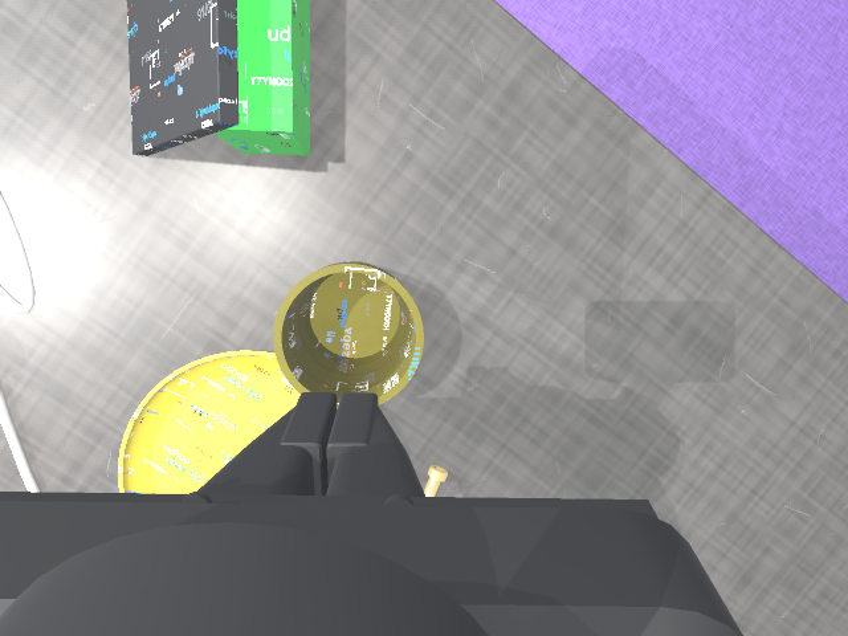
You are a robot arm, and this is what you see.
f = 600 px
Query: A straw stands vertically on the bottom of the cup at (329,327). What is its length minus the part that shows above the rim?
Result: 94 mm
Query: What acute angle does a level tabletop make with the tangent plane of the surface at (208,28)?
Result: 56°
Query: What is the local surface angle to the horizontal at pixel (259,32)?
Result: 0°
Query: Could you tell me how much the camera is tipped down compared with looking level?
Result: 81°
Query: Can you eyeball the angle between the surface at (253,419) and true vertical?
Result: 90°
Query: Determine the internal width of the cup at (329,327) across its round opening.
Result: 63 mm
